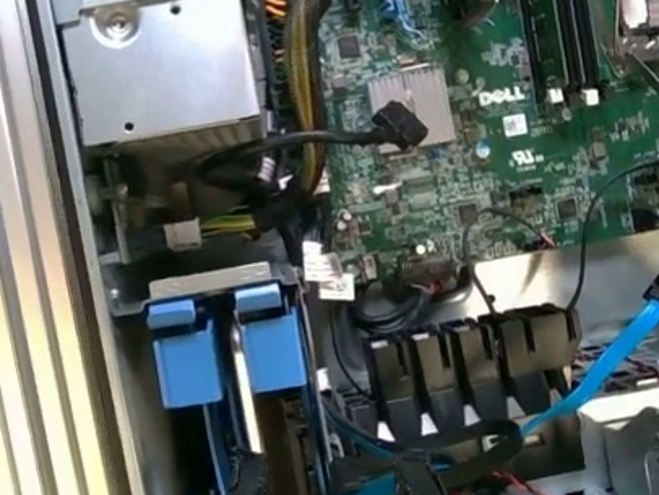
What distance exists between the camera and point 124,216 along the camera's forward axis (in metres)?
0.246

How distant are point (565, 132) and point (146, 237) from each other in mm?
260

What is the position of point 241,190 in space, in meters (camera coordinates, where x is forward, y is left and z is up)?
(0.353, 0.050, 0.032)

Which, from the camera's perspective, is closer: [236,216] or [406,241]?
[236,216]

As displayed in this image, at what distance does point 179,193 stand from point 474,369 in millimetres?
181

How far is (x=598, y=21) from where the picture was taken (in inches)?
14.97

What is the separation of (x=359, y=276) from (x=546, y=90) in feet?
0.492

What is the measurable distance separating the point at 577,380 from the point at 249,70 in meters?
0.236

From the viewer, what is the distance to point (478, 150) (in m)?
0.372

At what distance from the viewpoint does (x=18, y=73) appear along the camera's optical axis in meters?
0.373

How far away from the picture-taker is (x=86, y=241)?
0.213 m

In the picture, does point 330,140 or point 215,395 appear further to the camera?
point 330,140

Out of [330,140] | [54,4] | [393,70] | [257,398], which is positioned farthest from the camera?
[393,70]

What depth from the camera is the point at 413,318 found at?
0.366m

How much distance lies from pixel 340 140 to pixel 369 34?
0.388 feet

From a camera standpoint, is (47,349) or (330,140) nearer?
(330,140)

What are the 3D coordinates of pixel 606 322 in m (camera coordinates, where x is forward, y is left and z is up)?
(0.404, -0.169, -0.046)

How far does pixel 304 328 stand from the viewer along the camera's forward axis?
0.236 metres

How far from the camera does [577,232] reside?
0.389 meters

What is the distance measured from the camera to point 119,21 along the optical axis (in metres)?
0.215

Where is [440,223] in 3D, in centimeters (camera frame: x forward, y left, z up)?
(38.0, -6.4, 1.4)

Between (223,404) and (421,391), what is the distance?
10.1 centimetres

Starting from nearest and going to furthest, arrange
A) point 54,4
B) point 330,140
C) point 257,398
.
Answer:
point 54,4
point 257,398
point 330,140
